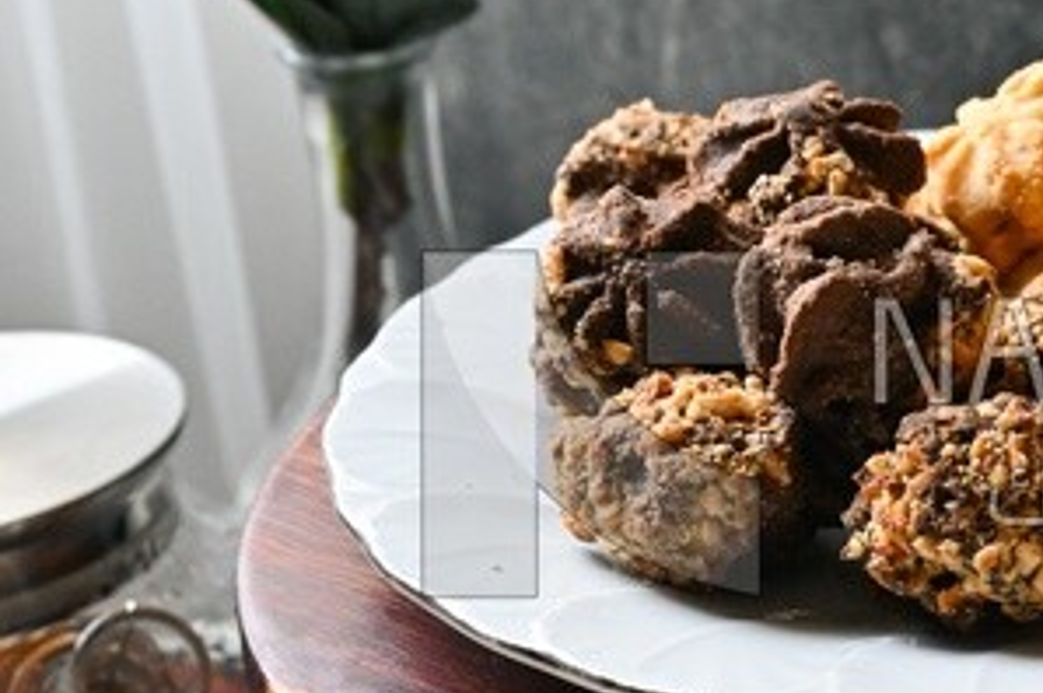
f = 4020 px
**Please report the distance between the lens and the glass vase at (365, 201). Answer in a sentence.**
From where the picture was taken, the glass vase at (365, 201) is about 104.9 centimeters away.

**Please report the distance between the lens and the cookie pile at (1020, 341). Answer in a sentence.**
From where the picture was taken, the cookie pile at (1020, 341) is about 72.4 centimeters away.

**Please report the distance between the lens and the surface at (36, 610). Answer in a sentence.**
From where the picture was taken, the surface at (36, 610) is about 84.1 centimeters away.

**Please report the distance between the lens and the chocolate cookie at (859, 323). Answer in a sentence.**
From where the picture was taken, the chocolate cookie at (859, 323) is about 71.8 centimeters away.

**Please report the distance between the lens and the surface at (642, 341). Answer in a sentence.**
From where the picture was taken, the surface at (642, 341) is about 73.1 centimeters away.

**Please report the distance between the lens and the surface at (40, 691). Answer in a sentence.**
From where the picture was taken, the surface at (40, 691) is about 86.1 centimeters away.

